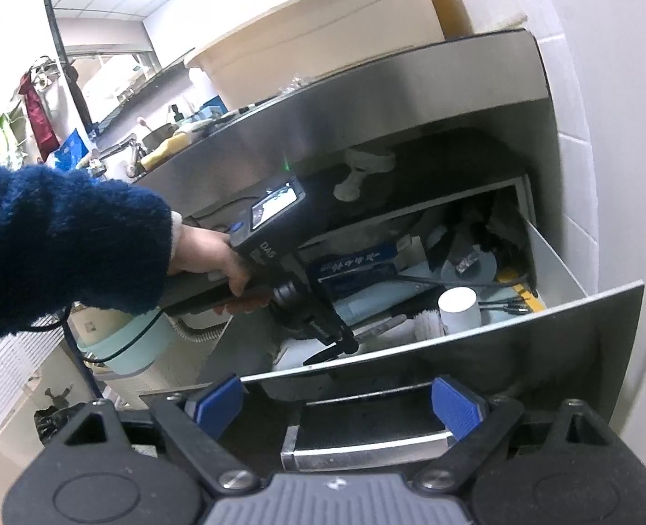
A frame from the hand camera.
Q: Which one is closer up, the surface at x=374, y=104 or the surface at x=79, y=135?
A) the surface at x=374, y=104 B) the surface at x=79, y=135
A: A
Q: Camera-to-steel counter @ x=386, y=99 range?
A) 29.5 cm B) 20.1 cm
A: A
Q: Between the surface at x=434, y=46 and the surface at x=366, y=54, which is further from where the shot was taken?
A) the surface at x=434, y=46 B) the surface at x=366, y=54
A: B
